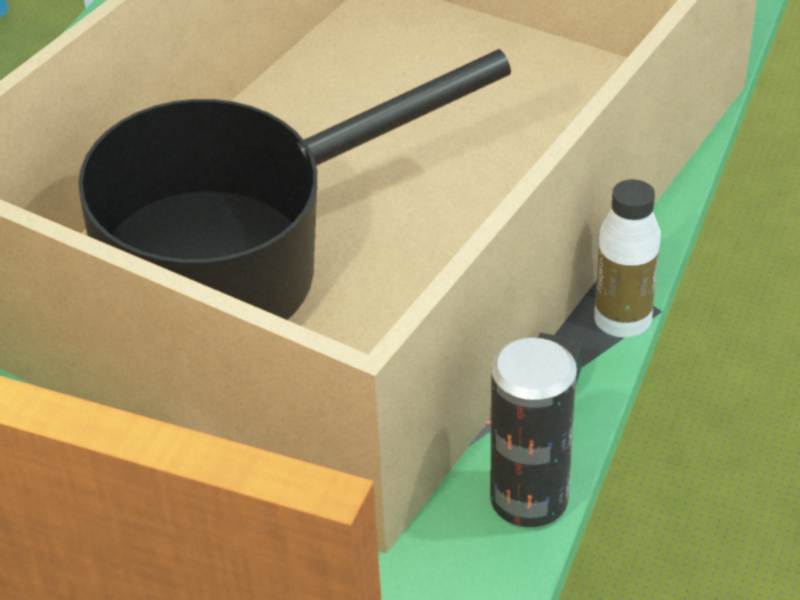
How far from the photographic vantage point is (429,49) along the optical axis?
1470 mm

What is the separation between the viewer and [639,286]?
1157 mm

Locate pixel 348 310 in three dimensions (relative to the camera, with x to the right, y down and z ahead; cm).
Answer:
(-4.0, 0.8, 121.9)

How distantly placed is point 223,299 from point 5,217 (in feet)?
0.570

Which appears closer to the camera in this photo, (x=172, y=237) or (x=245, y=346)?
(x=245, y=346)

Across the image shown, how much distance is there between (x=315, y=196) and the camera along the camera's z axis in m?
1.135

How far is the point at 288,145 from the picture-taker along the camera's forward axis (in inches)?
46.67

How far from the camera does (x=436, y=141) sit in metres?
1.369

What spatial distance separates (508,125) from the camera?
1.382 metres

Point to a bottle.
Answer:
(627, 261)

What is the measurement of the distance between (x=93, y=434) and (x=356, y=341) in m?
0.639

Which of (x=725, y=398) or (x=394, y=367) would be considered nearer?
(x=394, y=367)

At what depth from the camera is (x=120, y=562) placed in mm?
598

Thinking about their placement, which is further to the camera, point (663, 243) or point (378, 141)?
point (378, 141)

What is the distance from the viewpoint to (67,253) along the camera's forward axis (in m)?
1.038

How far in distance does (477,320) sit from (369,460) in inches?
4.89

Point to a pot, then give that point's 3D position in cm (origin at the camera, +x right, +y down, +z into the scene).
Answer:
(237, 185), at (-12.8, -9.0, 124.9)

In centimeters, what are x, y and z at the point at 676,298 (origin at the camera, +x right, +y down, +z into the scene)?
(40.1, -0.2, 230.7)

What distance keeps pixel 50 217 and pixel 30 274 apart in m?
0.182
